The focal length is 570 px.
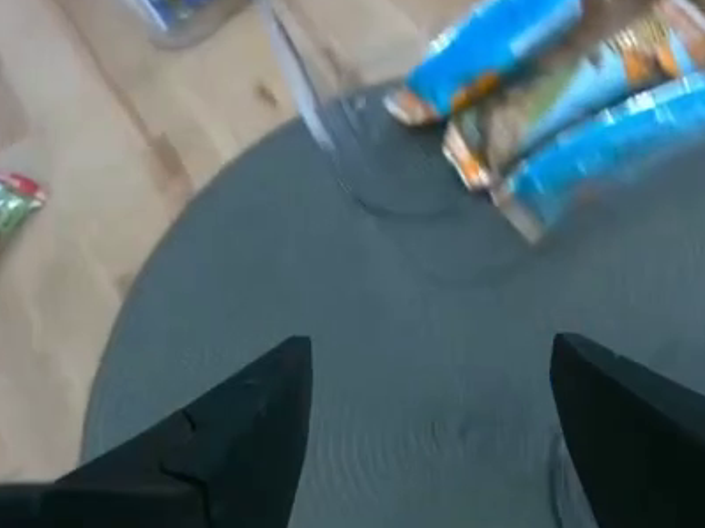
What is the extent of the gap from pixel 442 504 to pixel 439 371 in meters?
0.06

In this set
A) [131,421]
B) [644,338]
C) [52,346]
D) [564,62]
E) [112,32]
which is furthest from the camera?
[112,32]

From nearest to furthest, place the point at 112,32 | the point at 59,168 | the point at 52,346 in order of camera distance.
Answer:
the point at 52,346
the point at 59,168
the point at 112,32

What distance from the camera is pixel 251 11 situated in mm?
360

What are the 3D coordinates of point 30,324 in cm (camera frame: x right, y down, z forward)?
(-17.4, 3.3, 32.4)

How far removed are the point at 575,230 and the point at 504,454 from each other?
107mm

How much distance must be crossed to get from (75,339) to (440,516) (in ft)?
0.68

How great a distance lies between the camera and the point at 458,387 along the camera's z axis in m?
0.25

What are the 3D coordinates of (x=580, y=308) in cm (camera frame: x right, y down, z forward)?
(10.2, 2.0, 25.2)

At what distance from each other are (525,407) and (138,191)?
0.783 ft

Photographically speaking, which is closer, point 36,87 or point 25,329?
point 25,329

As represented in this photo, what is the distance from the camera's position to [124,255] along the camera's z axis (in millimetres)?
323

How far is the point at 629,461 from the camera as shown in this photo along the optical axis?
77mm

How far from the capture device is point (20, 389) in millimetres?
312

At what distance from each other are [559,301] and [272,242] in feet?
0.47

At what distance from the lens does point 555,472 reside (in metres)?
0.23

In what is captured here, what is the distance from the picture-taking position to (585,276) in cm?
25.6

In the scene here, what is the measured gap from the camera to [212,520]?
6.1 cm

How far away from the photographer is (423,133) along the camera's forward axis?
30.0cm

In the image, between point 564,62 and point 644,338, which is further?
point 564,62

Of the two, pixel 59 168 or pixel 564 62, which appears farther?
pixel 59 168

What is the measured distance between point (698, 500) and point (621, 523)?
21 mm

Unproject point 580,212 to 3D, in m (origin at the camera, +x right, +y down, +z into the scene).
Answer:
(0.108, -0.024, 0.265)
